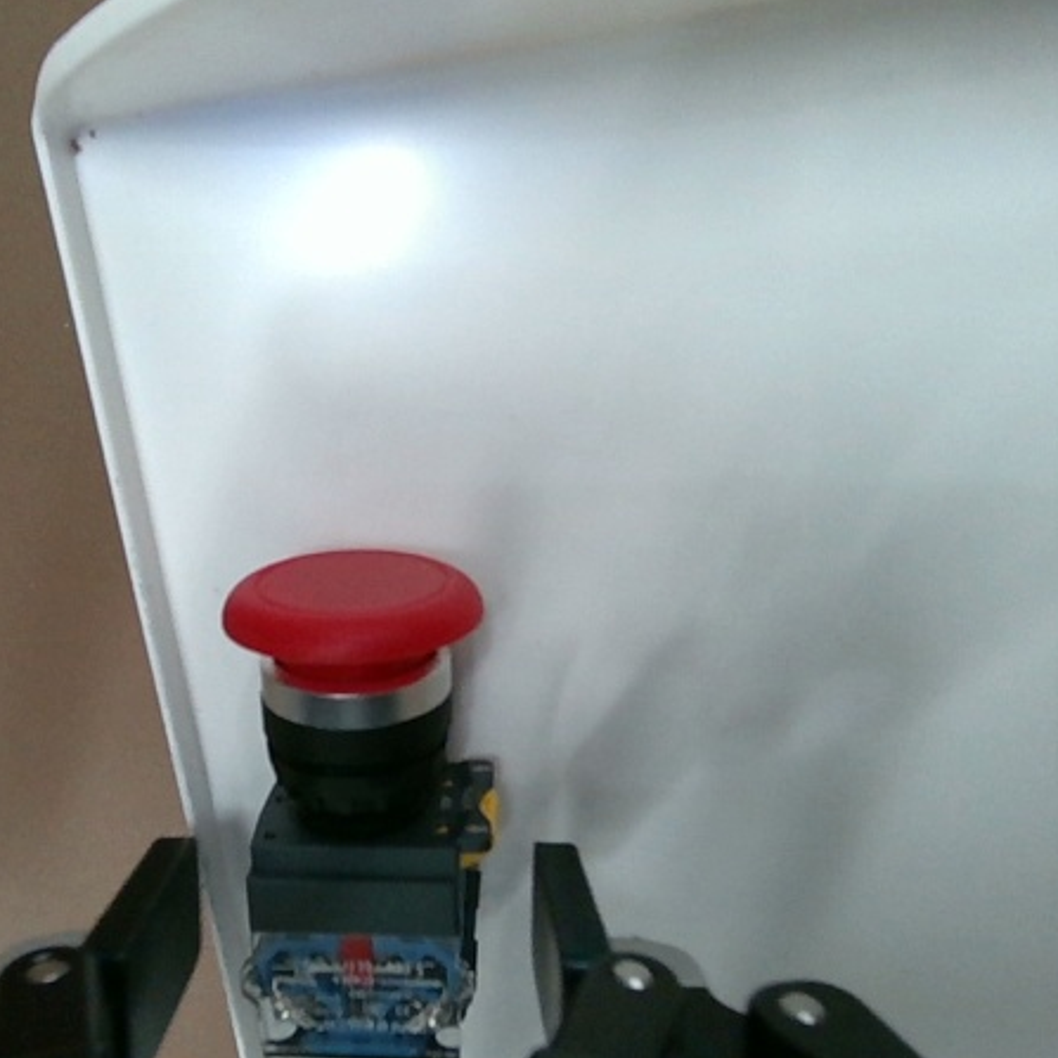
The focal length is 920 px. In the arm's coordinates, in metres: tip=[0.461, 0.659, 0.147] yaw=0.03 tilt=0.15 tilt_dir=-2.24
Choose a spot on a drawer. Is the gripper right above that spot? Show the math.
Drawer: at (734, 460)
Spot straight below the gripper: (371, 890)
Gap right in the image ≈ 0.060 m
Gap up in the image ≈ 0.077 m
Image right, in the arm's axes = (cos(yaw), sin(yaw)) = (cos(0.03), sin(0.03)) = (1.000, 0.030)
Image up, in the arm's axes = (-sin(yaw), cos(yaw)) = (-0.030, 1.000)
Move = gap right × image right + gap up × image up = 0.060 × (1.000, 0.030) + 0.077 × (-0.030, 1.000) = (0.058, 0.079) m
Goal = tip + move = (0.461, 0.659) + (0.058, 0.079) = (0.519, 0.738) m
Distance to move = √(0.058² + 0.079²) = 0.098 m
Lined up (within 0.02 m)? 0.098 ≥ 0.02, so no
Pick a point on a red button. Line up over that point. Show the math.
Red button: at (356, 779)
Spot straight below the gripper: (371, 890)
Gap right in the image ≈ 0.001 m
Gap up in the image ≈ 0.030 m
Image right, in the arm's axes = (cos(yaw), sin(yaw)) = (cos(0.03), sin(0.03)) = (1.000, 0.030)
Image up, in the arm's axes = (-sin(yaw), cos(yaw)) = (-0.030, 1.000)
Move = gap right × image right + gap up × image up = 0.001 × (1.000, 0.030) + 0.030 × (-0.030, 1.000) = (0.000, 0.030) m
Goal = tip + move = (0.461, 0.659) + (0.000, 0.030) = (0.461, 0.689) m
Distance to move = √(0.000² + 0.030²) = 0.030 m
Lined up before moving (within 0.02 m)? 0.030 ≥ 0.02, so no
